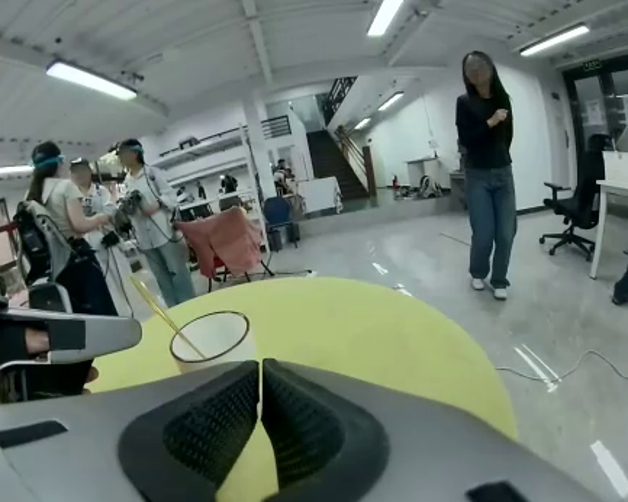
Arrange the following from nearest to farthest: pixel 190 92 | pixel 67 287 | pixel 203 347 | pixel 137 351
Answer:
pixel 203 347 → pixel 137 351 → pixel 67 287 → pixel 190 92

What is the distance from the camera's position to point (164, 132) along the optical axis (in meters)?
3.760

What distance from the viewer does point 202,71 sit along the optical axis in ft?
7.809

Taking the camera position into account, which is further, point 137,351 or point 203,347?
point 137,351

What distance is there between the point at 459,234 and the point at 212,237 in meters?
3.132

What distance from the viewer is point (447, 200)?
13.104ft

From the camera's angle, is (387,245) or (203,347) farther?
(387,245)

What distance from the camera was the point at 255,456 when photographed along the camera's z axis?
0.153 metres

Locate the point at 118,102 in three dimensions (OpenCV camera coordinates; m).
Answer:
(-2.743, -2.282, 2.036)

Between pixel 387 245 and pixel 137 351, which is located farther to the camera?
pixel 387 245

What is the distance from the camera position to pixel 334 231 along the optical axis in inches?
157.78

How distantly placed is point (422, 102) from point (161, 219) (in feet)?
17.582

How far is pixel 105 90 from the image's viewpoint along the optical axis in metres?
1.348

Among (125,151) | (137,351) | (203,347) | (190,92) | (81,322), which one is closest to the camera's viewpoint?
(81,322)

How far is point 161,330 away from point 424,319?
477 mm

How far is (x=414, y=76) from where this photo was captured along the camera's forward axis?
3850 mm

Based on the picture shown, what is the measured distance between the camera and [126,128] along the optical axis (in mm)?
2820

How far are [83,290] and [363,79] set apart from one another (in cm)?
555.7

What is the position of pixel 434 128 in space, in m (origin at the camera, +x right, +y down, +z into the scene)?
(2.589, -2.478, 4.143)

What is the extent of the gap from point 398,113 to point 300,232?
3798 millimetres

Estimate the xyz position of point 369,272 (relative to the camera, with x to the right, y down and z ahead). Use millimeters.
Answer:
(578, 217, 2331)

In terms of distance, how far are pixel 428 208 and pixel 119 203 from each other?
4580mm

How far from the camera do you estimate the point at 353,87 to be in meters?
4.103
